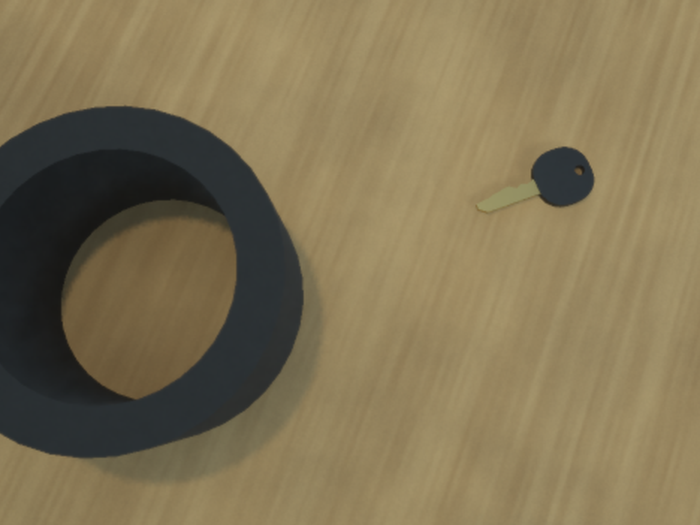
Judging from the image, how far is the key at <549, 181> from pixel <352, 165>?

They're about 7.7 centimeters apart.

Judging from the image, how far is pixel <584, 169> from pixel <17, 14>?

They're about 23.6 centimeters apart.

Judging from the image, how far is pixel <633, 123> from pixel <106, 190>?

They're about 20.1 centimeters apart.

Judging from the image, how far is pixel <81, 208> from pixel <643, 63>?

They're about 22.4 centimeters apart.

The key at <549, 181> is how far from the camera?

Around 21.7 centimeters.

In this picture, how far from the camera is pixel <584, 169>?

Roughly 21.9 centimeters from the viewpoint.

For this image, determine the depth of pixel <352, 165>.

Somewhere near 22.5 centimeters.

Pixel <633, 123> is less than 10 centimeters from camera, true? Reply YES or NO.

NO

